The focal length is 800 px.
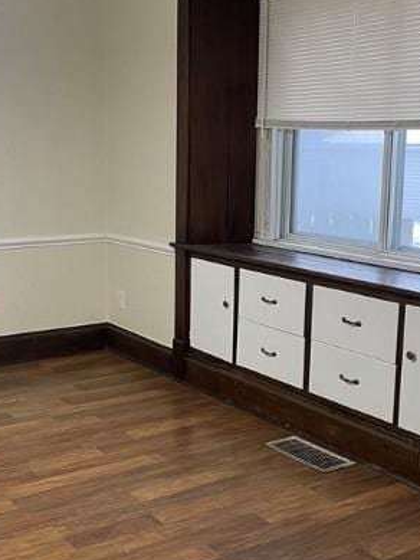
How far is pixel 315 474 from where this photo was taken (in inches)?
137

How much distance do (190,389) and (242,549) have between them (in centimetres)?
182

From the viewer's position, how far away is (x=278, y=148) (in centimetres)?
464

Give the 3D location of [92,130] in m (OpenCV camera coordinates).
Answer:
(-0.77, -0.98, 5.22)

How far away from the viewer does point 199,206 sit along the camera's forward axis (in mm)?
4607

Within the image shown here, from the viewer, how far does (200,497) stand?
10.5 feet

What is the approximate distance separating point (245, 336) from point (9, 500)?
5.39 feet

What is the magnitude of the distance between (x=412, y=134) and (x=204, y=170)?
3.89ft

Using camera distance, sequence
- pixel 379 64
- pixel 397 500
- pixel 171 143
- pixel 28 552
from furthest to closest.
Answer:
pixel 171 143, pixel 379 64, pixel 397 500, pixel 28 552

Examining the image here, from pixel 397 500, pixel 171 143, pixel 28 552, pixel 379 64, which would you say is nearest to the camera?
pixel 28 552

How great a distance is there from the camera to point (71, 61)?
5060mm

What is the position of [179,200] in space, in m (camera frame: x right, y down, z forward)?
(-0.18, -0.46, 4.65)

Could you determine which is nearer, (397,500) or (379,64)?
(397,500)

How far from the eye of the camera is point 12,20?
15.7ft

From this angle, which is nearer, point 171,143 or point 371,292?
point 371,292

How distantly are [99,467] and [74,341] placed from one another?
1.93 m

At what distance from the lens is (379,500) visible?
10.7 ft

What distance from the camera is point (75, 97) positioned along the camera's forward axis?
5.11m

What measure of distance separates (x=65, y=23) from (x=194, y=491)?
314cm

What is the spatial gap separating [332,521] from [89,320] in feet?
9.06

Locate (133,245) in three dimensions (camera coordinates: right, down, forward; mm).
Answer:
(-497, -221, 5144)

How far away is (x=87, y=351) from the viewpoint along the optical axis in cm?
534

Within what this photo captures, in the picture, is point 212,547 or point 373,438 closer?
point 212,547
